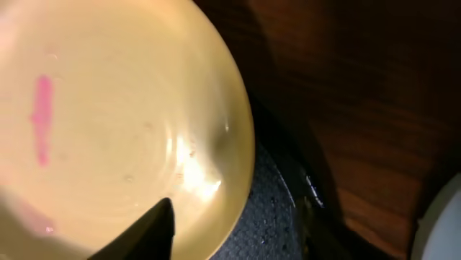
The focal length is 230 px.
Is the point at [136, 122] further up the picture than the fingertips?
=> yes
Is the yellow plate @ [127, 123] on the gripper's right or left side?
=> left
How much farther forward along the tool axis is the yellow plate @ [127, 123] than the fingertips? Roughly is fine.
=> 0.06 m
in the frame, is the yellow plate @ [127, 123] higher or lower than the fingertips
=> higher
